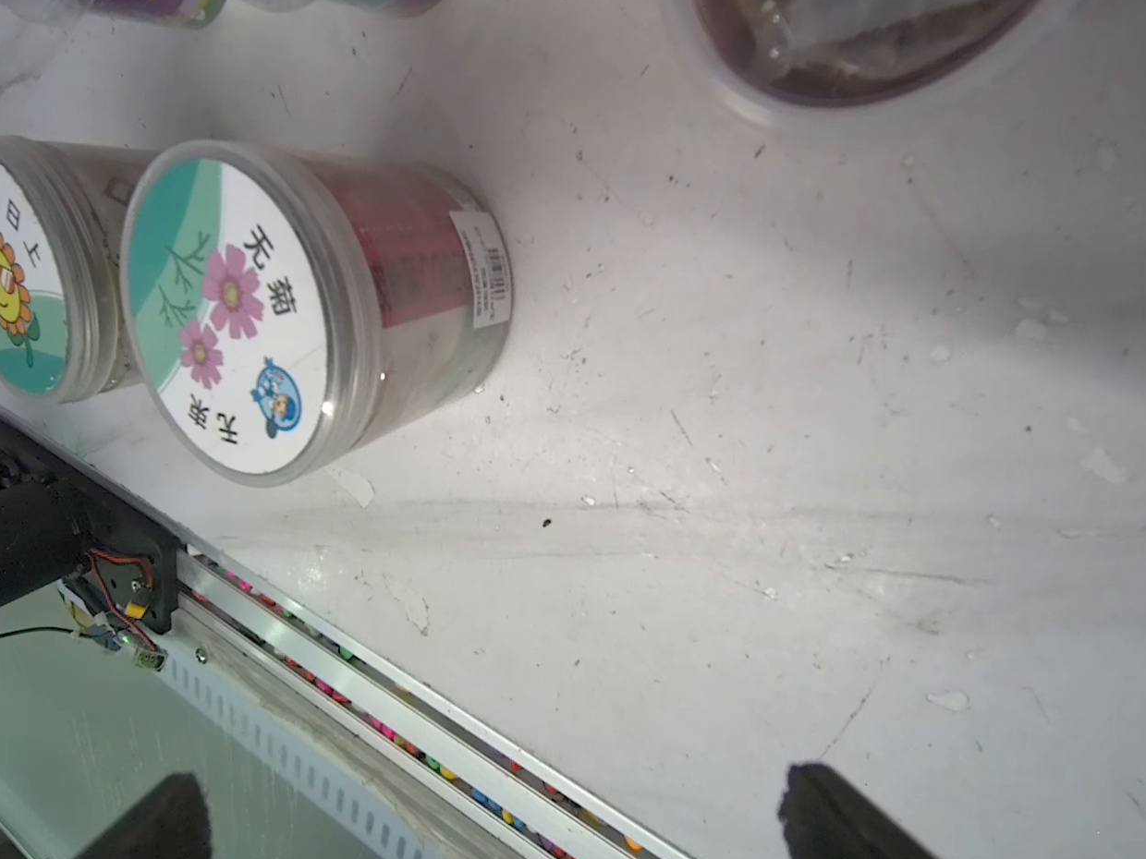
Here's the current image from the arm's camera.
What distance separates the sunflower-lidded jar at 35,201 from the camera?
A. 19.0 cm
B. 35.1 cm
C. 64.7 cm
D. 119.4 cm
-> A
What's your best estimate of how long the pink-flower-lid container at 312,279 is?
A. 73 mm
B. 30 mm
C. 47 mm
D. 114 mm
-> D
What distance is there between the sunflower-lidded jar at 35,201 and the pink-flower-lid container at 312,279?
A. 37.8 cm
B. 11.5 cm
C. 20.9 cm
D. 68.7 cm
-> B
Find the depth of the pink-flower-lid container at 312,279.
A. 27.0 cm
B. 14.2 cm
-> B
